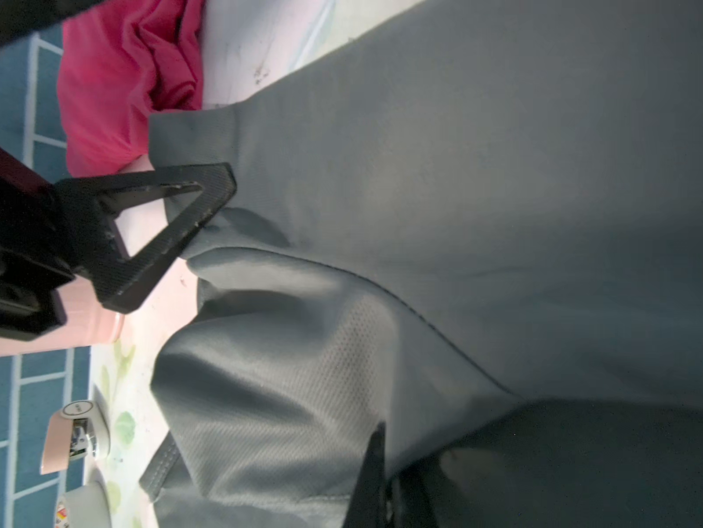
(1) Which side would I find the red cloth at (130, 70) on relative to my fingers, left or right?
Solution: left
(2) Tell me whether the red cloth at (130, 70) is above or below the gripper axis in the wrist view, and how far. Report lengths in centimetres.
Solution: up by 11.0
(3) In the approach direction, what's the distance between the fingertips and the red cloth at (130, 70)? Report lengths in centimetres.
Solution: 15.4
